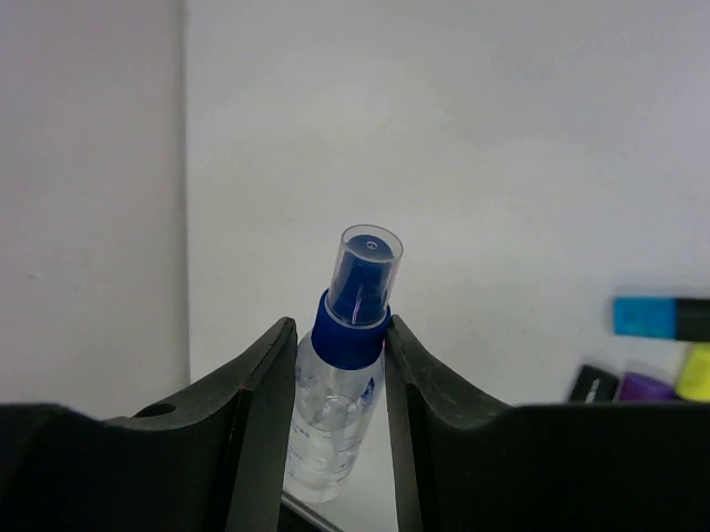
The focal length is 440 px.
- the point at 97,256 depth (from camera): 543 mm
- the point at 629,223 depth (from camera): 279 mm
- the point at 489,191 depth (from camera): 334 mm
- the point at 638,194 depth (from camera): 274 mm
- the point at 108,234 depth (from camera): 548 mm
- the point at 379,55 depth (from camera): 380 mm
